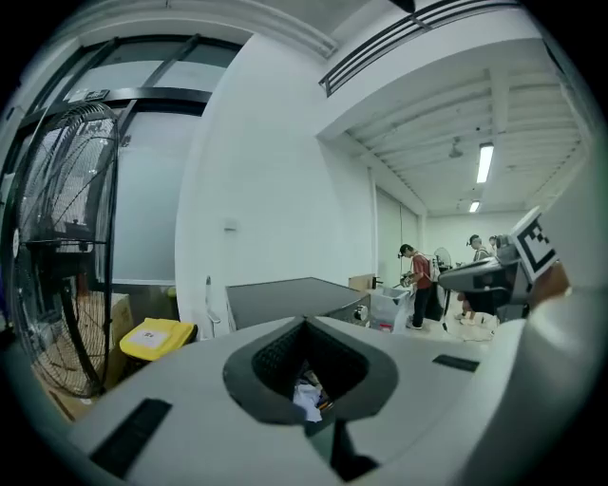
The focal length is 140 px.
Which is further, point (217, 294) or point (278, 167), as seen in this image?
point (278, 167)

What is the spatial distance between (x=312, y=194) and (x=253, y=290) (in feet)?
3.606

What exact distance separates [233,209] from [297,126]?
3.897ft

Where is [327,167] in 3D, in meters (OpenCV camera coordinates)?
(0.283, -0.904, 1.550)

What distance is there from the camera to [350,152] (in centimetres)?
179.7

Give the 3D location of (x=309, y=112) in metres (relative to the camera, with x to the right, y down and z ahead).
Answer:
(0.077, -1.667, 1.427)

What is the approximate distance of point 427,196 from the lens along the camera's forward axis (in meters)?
3.317

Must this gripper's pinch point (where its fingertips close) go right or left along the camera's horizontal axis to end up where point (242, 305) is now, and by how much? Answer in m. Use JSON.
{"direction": "left", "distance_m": 0.243}

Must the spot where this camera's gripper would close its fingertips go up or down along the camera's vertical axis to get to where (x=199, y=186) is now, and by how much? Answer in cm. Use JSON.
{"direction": "up", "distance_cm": 47.1}

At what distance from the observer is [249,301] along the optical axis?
55.9 cm

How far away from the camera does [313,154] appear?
1442 millimetres

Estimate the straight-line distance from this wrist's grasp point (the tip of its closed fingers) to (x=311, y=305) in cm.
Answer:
47.1

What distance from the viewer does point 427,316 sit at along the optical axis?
6.992 feet

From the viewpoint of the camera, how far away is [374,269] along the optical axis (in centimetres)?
206.4

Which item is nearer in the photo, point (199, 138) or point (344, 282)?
point (199, 138)

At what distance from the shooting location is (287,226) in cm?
125.5

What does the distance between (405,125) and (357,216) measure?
1.420m

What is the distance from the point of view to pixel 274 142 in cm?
117.6

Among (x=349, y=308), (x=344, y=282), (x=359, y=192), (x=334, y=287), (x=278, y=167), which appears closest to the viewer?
(x=349, y=308)

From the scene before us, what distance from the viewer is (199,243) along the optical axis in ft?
2.851

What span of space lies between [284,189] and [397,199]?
3111 mm

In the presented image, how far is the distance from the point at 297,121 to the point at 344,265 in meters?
1.769

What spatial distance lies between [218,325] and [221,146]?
1.339 meters

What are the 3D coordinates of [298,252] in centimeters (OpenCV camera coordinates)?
(-4.0, 7.9, 131.8)

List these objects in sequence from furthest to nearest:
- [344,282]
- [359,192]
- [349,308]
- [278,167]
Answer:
[359,192] → [344,282] → [278,167] → [349,308]

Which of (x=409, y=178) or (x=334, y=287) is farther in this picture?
(x=409, y=178)

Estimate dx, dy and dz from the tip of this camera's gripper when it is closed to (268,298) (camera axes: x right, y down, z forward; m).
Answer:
(-0.162, 0.187, 0.495)
